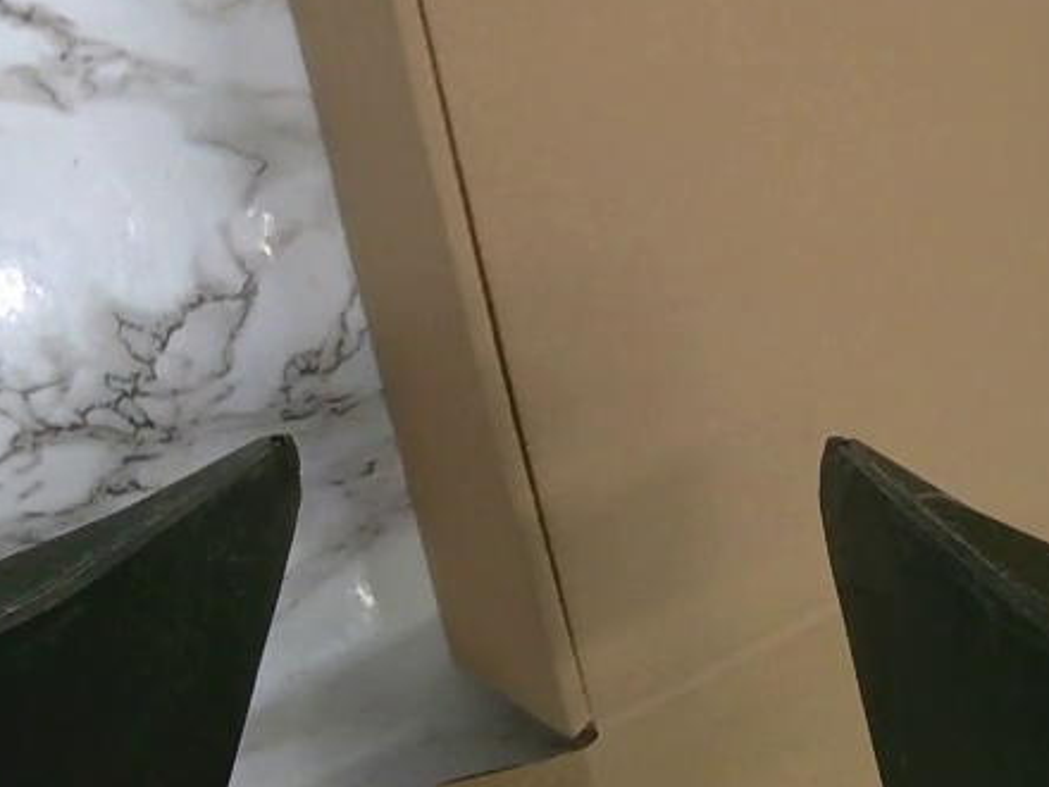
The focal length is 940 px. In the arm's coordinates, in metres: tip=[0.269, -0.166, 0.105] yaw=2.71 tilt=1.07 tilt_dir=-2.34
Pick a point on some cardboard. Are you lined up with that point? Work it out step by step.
Cardboard: pixel (749, 146)
Where the gripper would land, going straight down: (452, 456)
Gap right in the image ≈ 0.062 m
Gap up in the image ≈ 0.068 m
Image right, in the arm's axes = (cos(yaw), sin(yaw)) = (cos(2.71), sin(2.71)) = (-0.908, 0.418)
Image up, in the arm's axes = (-sin(yaw), cos(yaw)) = (-0.418, -0.908)
Move = gap right × image right + gap up × image up = 0.062 × (-0.908, 0.418) + 0.068 × (-0.418, -0.908) = (-0.085, -0.036) m
New position = tip + move = (0.269, -0.166) + (-0.085, -0.036) = (0.184, -0.202) m
Distance to move = √((-0.085)² + (-0.036)²) = 0.092 m
Lined up (within 0.02 m)? 0.092 ≥ 0.02, so no
